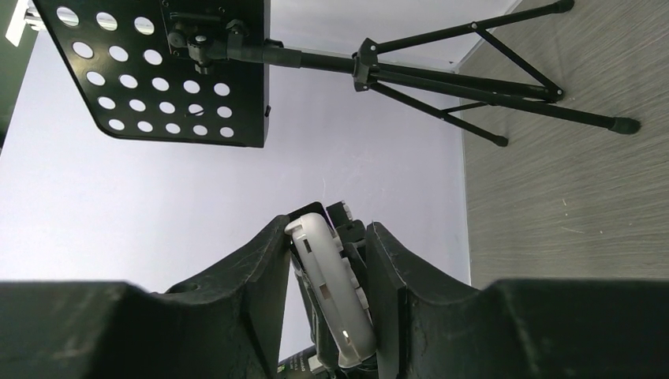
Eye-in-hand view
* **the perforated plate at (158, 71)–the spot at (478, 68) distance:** 61.8 cm
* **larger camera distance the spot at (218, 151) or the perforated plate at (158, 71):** the spot at (218, 151)
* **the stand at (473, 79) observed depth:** 45.1 cm
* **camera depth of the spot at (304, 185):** 74.4 cm
